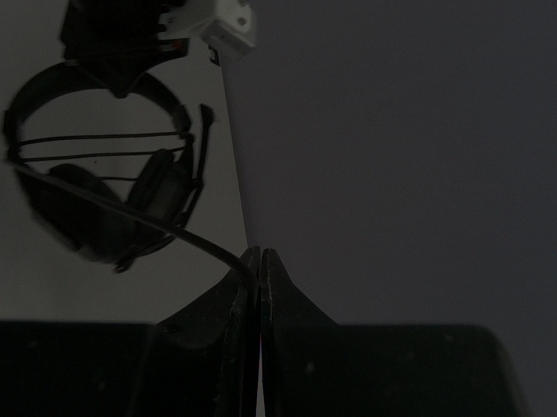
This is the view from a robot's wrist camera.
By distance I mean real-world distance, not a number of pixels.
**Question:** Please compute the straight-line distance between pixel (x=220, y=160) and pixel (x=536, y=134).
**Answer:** approx. 59.4 cm

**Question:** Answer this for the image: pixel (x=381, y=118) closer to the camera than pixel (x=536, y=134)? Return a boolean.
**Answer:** false

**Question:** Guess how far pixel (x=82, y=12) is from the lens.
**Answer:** approx. 29.0 cm

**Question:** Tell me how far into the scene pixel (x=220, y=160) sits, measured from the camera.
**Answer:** approx. 87.5 cm

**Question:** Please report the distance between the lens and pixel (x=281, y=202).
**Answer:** approx. 84.9 cm

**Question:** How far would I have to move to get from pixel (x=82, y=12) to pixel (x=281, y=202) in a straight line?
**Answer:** approx. 59.5 cm

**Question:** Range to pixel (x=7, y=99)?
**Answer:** approx. 53.8 cm

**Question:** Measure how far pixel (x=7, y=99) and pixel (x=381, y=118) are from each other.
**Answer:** approx. 60.2 cm

